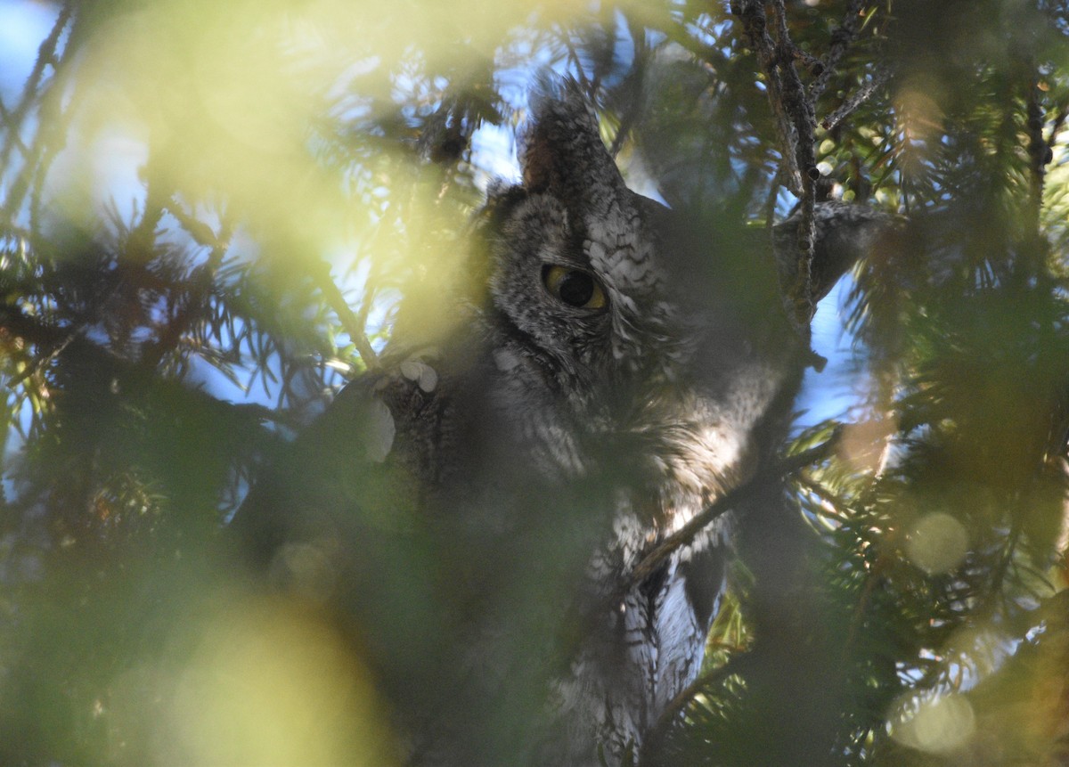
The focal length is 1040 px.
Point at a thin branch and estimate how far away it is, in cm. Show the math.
Location: (725, 507)
Opposite edges: (626, 581), (840, 429)
Apparent size = √((840 - 626)² + (581 - 429)²) = 262 px
True size ≈ 6.0 cm
Distance from the camera = focal length · true size / apparent size = 1040 · 6.0 / 262 = 23.8 cm
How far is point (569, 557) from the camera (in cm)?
25.2
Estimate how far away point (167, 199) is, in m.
0.248
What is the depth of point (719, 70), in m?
0.304
